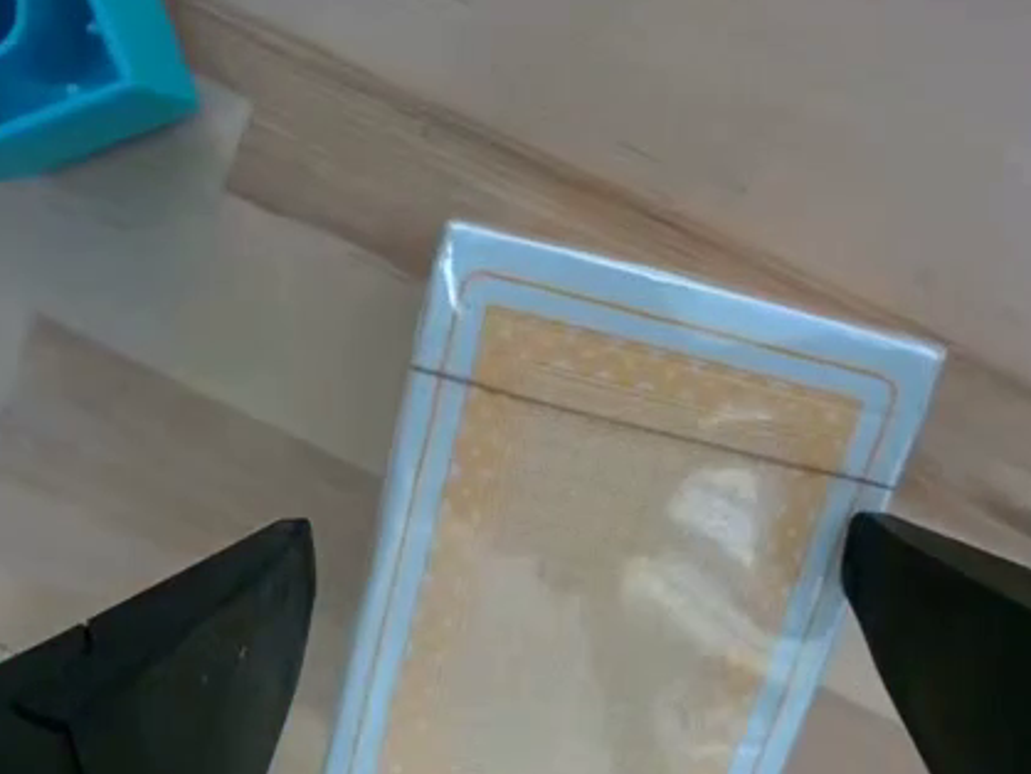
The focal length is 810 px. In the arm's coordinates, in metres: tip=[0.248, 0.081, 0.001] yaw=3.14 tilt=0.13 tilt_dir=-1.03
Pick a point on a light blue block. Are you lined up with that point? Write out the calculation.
Light blue block: pixel (1, 75)
Where the gripper would land: (605, 561)
Offset right in the picture ≈ -0.068 m
Offset up in the picture ≈ 0.060 m
Picture right, in the arm's axes = (cos(yaw), sin(yaw)) = (cos(3.14), sin(3.14)) = (-1.000, 0.002)
Picture up, in the arm's axes = (-sin(yaw), cos(yaw)) = (-0.002, -1.000)
Move = offset right × picture right + offset up × picture up = -0.068 × (-1.000, 0.002) + 0.060 × (-0.002, -1.000) = (0.068, -0.060) m
New position = tip + move = (0.248, 0.081) + (0.068, -0.060) = (0.316, 0.021) m
Distance to move = √(0.068² + (-0.060)²) = 0.091 m
Lined up (within 0.02 m)? 0.091 ≥ 0.02, so no
